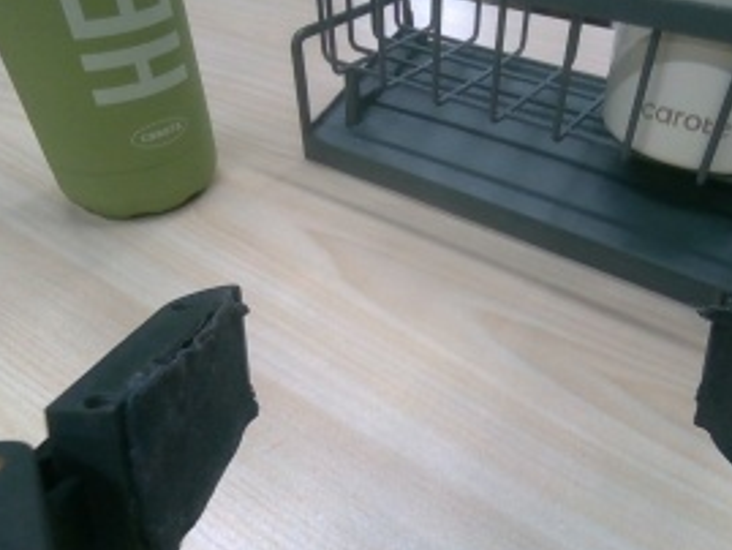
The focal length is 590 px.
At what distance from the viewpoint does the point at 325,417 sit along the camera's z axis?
187 millimetres

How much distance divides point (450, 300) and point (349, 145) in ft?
0.340

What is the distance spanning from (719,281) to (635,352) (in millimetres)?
43

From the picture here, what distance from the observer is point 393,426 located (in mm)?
183

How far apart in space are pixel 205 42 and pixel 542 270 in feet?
1.067

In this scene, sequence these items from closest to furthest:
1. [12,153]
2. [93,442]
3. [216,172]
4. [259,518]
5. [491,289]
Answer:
[93,442], [259,518], [491,289], [216,172], [12,153]

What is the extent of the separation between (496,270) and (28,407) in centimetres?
16.9

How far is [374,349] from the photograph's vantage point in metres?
0.207

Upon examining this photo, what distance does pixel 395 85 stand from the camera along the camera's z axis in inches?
12.12

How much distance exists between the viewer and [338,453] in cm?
17.7

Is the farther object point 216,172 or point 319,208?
point 216,172

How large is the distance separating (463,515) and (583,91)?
210 mm

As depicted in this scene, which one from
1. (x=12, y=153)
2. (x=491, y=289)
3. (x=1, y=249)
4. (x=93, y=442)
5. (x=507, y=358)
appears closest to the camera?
(x=93, y=442)

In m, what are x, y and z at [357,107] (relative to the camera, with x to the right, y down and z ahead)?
(-0.003, -0.082, 0.293)

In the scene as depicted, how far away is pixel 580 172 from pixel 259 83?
0.223 m

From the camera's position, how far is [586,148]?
253mm

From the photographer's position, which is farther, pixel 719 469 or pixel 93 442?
pixel 719 469

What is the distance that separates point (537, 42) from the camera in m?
0.438

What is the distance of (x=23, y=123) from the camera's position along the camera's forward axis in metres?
0.349

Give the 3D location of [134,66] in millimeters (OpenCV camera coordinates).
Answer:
(-86, -78, 229)

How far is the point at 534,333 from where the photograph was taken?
20.9 cm

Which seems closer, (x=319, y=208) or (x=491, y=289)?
(x=491, y=289)

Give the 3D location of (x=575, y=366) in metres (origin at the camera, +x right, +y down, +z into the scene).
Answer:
(0.072, 0.031, 0.196)
